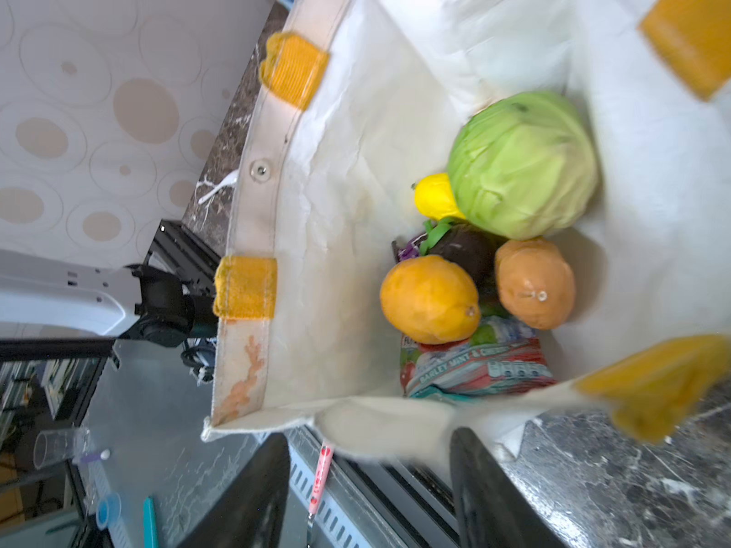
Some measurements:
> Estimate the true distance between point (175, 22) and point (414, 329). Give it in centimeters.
68.5 cm.
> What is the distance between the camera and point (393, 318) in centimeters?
23.4 cm.
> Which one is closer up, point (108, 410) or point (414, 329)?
Point (414, 329).
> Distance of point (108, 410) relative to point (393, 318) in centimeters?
74.0 cm.
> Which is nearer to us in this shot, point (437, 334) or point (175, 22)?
Point (437, 334).
